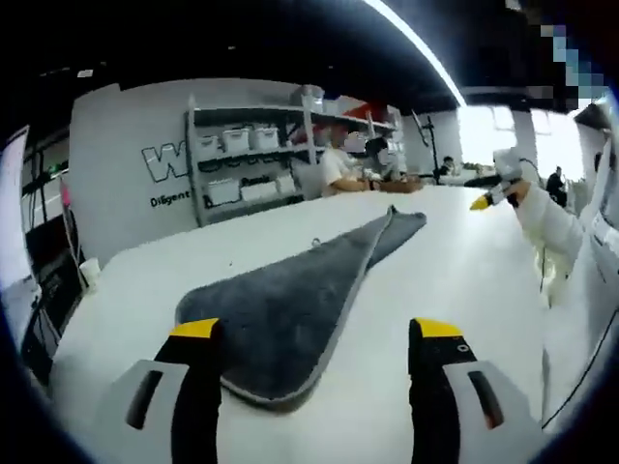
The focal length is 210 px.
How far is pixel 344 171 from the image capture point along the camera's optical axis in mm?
1674

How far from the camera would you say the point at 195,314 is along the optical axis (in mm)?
253

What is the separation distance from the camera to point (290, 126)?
2.99 meters

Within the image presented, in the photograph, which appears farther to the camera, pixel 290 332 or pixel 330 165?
pixel 330 165

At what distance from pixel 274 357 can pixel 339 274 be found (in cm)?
20.2

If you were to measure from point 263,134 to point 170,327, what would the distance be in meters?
2.29

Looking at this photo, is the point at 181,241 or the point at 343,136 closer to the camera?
the point at 181,241

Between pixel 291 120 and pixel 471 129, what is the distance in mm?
4878

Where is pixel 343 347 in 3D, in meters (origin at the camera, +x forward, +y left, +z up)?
(0.205, -0.034, -0.131)

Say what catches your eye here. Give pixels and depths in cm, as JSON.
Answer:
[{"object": "white bench", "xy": [456, 280], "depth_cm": 28.2}]

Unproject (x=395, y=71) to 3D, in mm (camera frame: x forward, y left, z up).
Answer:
(2759, -1542, 3053)

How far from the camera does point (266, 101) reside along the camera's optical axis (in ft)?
8.74

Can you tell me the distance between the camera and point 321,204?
112.0 cm

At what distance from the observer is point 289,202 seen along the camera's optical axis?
3.18 metres

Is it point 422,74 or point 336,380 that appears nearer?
point 336,380

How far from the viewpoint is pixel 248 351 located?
0.631 ft

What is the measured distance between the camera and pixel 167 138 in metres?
1.87

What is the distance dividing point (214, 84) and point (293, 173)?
1.89 m
